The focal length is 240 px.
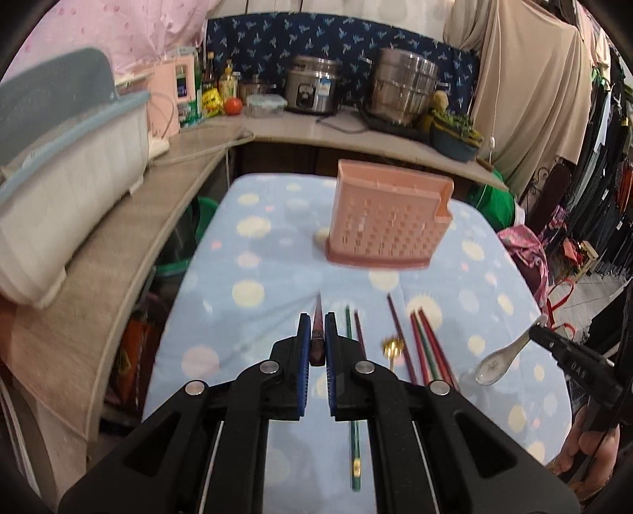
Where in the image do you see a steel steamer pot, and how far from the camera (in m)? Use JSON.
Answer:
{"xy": [404, 87], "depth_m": 0.710}

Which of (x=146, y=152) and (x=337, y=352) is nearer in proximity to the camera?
(x=337, y=352)

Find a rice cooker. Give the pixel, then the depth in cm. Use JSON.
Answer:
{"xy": [313, 87], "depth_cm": 79.0}

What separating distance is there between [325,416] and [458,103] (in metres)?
1.405

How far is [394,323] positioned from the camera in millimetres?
315

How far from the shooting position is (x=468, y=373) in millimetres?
262

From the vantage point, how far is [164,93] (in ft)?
1.481

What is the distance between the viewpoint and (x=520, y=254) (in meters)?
0.905

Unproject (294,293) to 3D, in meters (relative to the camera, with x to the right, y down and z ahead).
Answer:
(-0.031, 0.052, 0.332)

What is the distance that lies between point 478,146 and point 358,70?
697 mm

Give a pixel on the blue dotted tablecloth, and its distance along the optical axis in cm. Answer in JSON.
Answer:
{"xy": [276, 276], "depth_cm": 34.9}

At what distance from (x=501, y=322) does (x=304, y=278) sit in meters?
0.353

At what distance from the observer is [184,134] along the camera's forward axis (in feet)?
1.862

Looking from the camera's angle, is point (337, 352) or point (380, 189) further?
point (380, 189)

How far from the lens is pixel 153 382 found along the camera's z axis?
0.693 feet

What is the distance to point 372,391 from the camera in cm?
6.4

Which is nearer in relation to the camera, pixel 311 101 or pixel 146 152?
pixel 146 152

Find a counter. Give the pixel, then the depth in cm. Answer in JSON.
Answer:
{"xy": [276, 133], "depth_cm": 68.5}

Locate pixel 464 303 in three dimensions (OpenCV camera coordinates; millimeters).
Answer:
(246, 78, 348)

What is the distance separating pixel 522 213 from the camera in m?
0.974

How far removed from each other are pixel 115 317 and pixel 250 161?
0.770 metres

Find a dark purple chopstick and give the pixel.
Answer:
(317, 332)

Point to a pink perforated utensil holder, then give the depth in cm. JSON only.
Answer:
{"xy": [389, 222], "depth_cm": 32.7}
